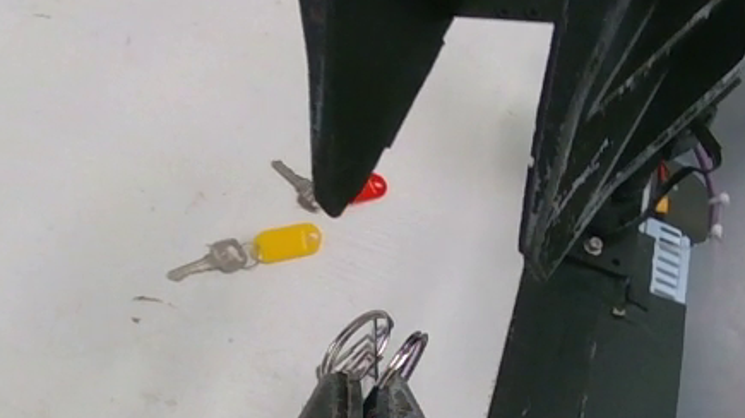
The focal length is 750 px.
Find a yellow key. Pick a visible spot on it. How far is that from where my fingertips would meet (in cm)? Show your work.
Where the fingertips would meet: at (372, 393), depth ≈ 14.9 cm
Yellow key: at (286, 242), depth ≈ 47.0 cm
Forward = object depth - fingertip depth = 47.0 - 14.9 = 32.1 cm
Right of the fingertips ≈ -5.7 cm
Down from the fingertips ≈ -5.5 cm
Distance = √(forward² + right² + down²) = √(32.1² + (-5.7)² + (-5.5)²) = 33.1 cm
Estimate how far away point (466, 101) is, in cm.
57.3
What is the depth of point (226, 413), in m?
0.421
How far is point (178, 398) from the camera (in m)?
0.418
